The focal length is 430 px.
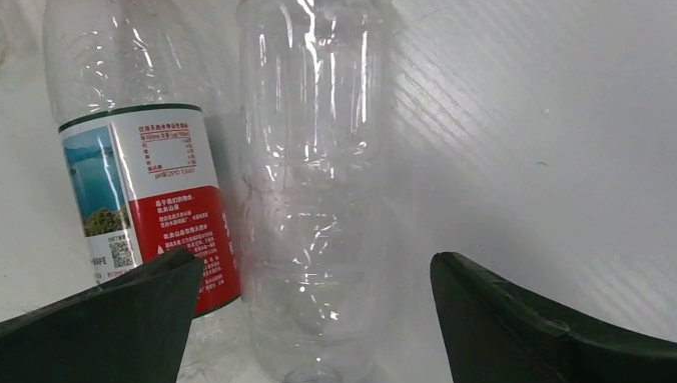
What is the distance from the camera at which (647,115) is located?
0.636 feet

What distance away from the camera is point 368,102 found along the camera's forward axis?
0.213m

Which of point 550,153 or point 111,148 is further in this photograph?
point 550,153

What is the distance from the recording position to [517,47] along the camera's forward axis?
0.201m

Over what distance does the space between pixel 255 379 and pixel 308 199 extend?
0.106 meters

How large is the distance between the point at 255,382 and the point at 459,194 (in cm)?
14.9

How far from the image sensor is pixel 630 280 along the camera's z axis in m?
0.200

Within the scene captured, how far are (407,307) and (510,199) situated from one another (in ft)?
0.238

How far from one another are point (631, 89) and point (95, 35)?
0.237m

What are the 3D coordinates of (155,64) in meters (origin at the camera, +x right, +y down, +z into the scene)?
(-0.084, -0.058, 0.196)

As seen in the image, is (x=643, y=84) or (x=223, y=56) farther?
(x=223, y=56)

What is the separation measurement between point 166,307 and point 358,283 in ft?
0.396

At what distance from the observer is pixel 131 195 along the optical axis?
6.72 inches

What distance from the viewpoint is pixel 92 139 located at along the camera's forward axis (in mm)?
171

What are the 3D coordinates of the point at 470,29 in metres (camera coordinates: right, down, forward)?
(0.061, -0.075, 0.203)

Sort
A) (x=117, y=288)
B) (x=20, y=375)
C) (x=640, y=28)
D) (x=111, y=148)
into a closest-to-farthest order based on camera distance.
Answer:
1. (x=20, y=375)
2. (x=117, y=288)
3. (x=111, y=148)
4. (x=640, y=28)

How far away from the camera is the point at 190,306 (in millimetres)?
139

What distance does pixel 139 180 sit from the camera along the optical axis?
0.171 meters

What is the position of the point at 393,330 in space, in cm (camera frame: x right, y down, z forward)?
(2.8, 7.1, 22.0)

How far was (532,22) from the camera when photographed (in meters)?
0.199

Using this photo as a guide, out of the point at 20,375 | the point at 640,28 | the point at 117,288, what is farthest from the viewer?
the point at 640,28

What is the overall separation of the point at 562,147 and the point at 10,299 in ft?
1.067

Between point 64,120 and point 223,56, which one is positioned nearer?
point 64,120
